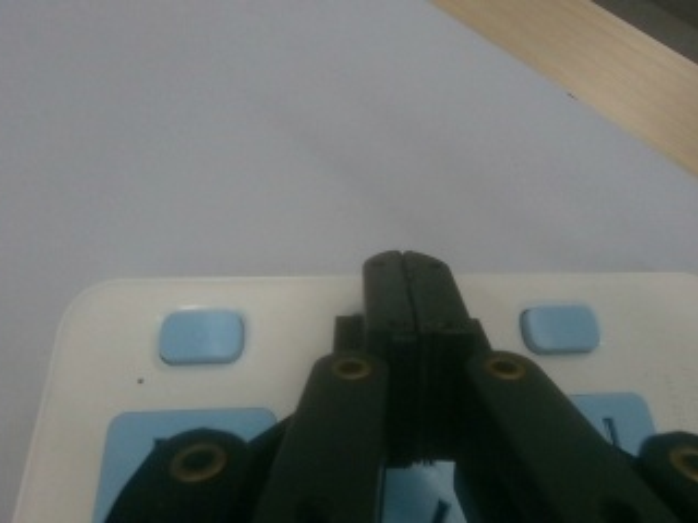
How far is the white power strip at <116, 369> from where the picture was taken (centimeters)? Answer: Along the camera's viewing axis, the white power strip at <116, 369> is 10.3cm out.
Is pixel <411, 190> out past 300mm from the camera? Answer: nope
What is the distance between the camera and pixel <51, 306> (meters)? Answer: From the lens, pixel <51, 306> is about 0.138m away.
